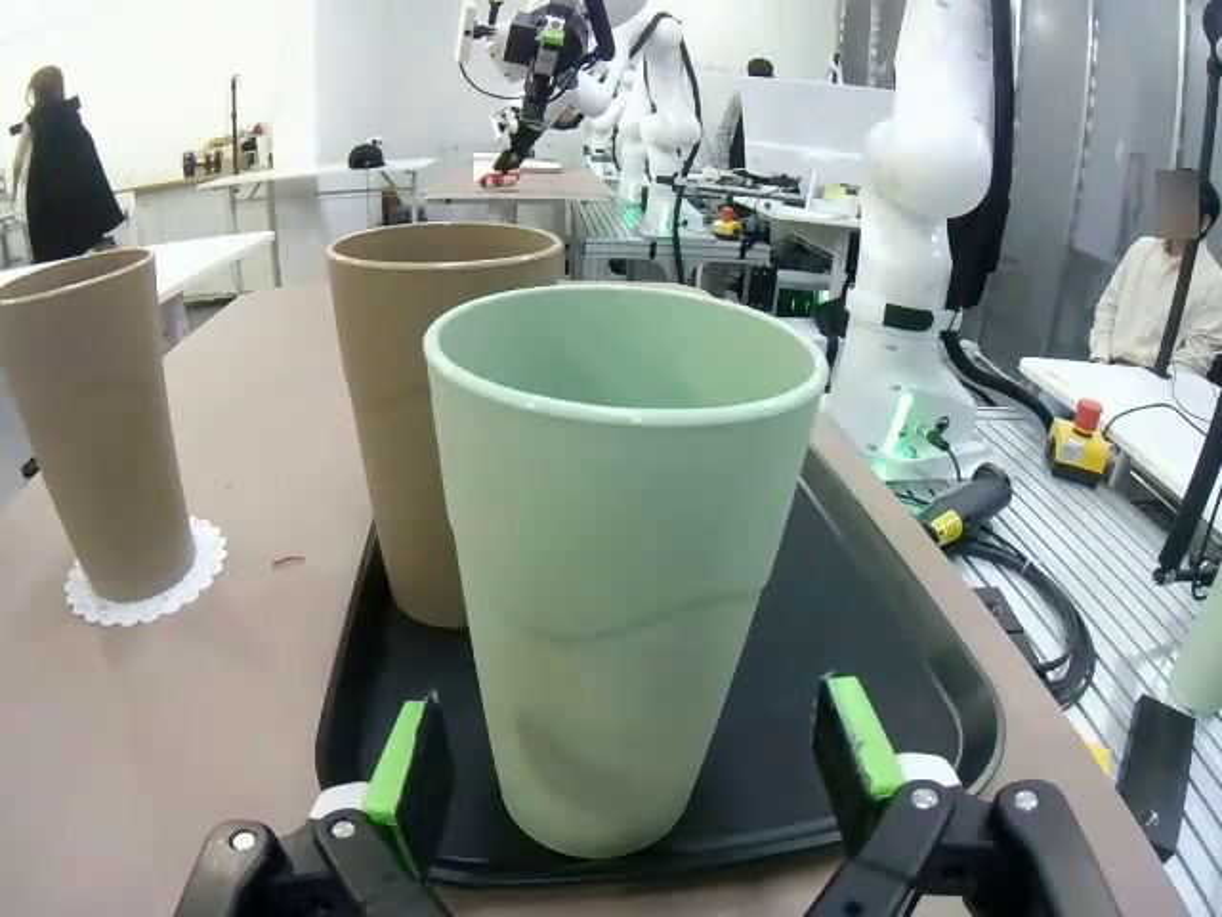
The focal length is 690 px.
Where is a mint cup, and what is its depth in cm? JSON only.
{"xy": [621, 575], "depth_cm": 12.9}
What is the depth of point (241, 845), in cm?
7.8
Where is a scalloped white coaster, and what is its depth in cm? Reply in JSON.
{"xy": [149, 612], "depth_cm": 27.4}
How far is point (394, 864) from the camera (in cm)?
8.0
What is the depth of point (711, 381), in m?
0.179
